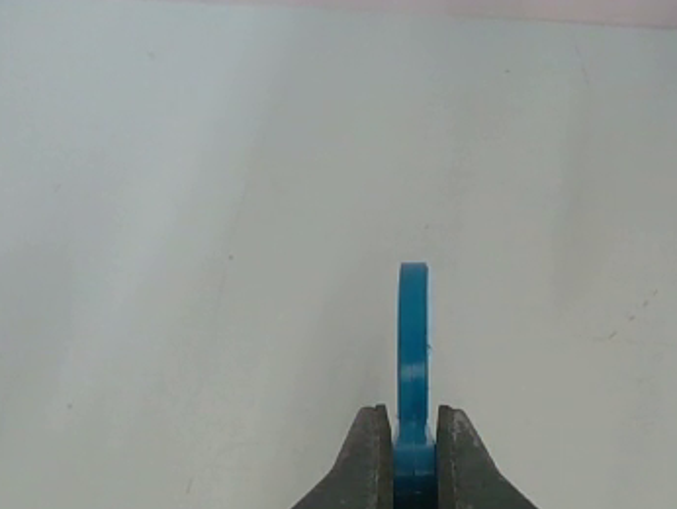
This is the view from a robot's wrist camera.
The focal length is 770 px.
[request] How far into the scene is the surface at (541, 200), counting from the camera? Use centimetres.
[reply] 57 cm.
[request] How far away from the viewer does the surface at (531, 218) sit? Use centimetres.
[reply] 57 cm.
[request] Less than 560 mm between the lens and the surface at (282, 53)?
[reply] No.
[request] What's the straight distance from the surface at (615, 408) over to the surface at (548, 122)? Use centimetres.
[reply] 25 cm.
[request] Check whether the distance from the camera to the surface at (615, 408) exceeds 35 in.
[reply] No.
